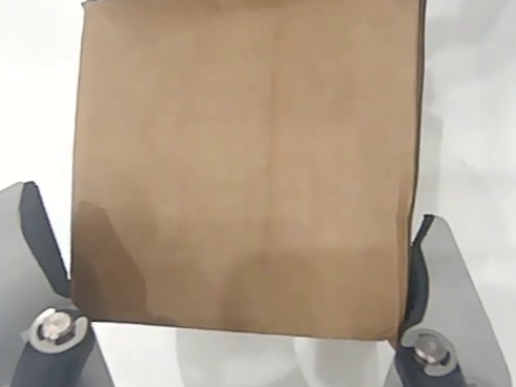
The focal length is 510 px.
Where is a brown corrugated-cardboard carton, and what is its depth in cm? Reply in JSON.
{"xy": [244, 158], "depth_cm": 11.3}
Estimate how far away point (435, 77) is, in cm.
18.9
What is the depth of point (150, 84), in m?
0.123
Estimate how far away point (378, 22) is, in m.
0.109
